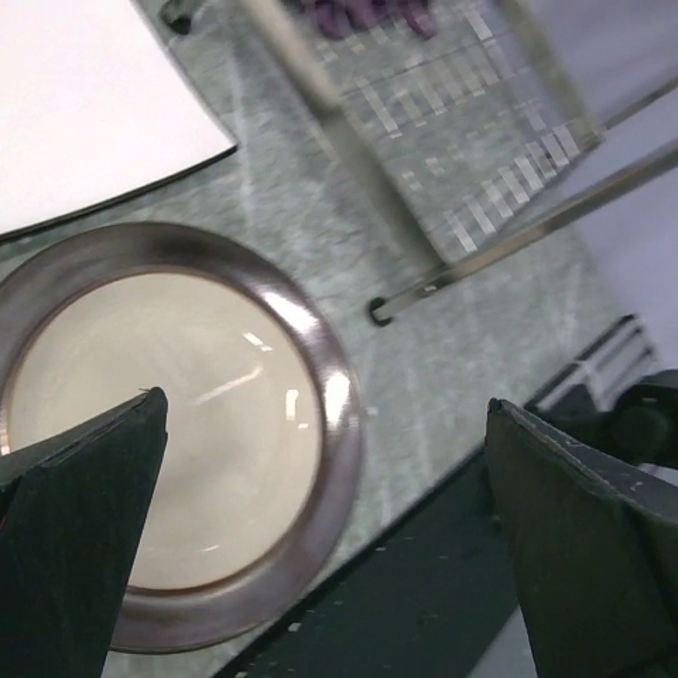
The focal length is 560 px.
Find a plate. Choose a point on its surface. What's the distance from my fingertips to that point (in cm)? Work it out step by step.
Where the fingertips would meet: at (324, 408), depth ≈ 14.9 cm
Plate: at (125, 310), depth ≈ 29.9 cm
Forward = object depth - fingertip depth = 29.9 - 14.9 = 15.0 cm
Right of the fingertips ≈ -11.5 cm
Down from the fingertips ≈ -3.5 cm
Straight-line distance = √(forward² + right² + down²) = √(15.0² + (-11.5)² + (-3.5)²) = 19.2 cm
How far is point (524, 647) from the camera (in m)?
0.429
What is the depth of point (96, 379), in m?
0.283
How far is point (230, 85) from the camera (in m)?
0.411
